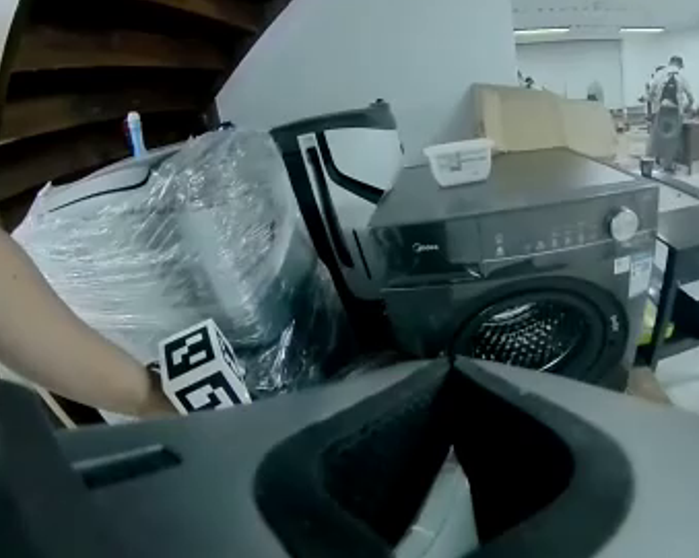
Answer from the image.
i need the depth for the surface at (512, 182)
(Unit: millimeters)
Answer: about 598 millimeters
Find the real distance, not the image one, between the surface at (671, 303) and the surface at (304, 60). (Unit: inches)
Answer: about 77.6 inches
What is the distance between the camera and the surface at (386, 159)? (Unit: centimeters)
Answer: about 118.9 centimeters
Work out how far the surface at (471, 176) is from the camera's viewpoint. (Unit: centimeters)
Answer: about 65.3 centimeters
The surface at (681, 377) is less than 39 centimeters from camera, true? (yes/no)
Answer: no
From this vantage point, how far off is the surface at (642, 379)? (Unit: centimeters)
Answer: about 83.1 centimeters
